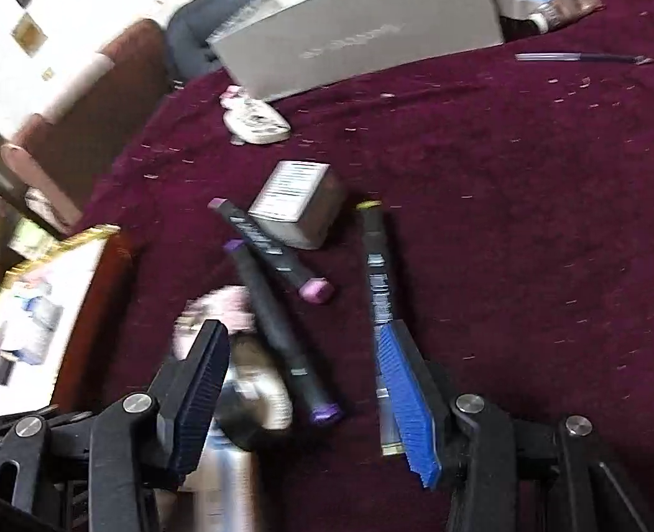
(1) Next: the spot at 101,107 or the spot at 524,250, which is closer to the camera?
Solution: the spot at 524,250
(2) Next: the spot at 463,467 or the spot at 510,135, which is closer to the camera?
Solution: the spot at 463,467
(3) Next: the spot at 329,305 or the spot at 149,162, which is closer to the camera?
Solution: the spot at 329,305
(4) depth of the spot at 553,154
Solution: approximately 20.0 centimetres
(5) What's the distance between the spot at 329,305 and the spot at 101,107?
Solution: approximately 152.4 centimetres
